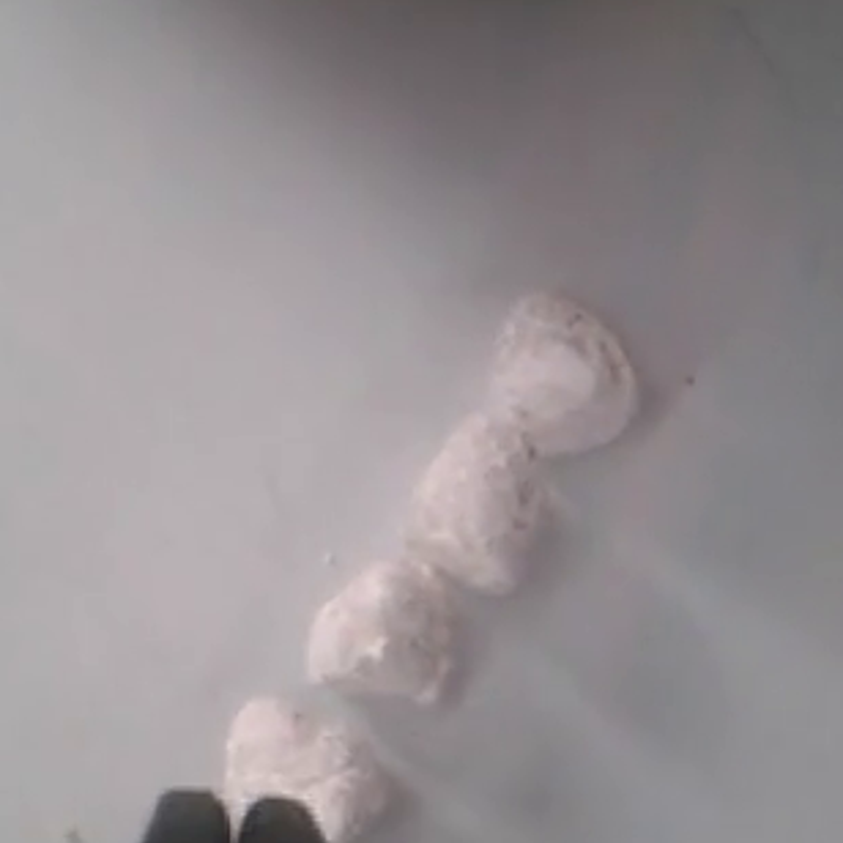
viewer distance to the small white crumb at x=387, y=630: 161 mm
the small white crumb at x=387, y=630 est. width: 17 mm
